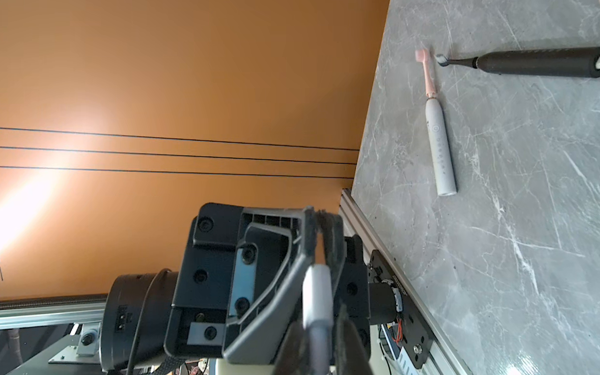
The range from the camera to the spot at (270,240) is 158 mm.
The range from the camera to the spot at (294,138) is 754 mm.
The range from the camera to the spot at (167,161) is 719 mm.
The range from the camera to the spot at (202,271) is 174 mm.
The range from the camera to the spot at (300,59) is 675 mm.
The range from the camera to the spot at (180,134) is 699 mm.
